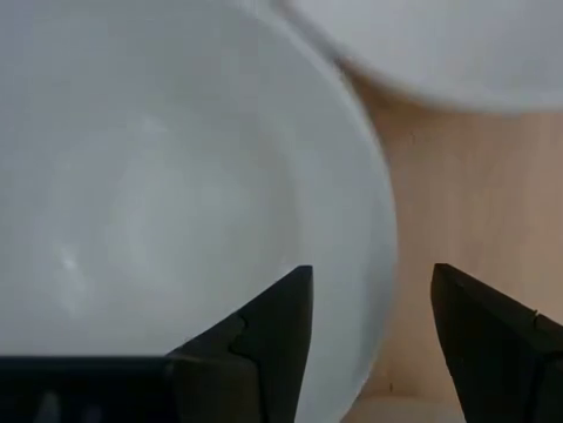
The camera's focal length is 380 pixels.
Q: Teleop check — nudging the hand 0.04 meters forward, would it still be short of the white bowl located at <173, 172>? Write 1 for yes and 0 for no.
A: 1
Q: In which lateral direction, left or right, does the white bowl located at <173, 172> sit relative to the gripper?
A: left
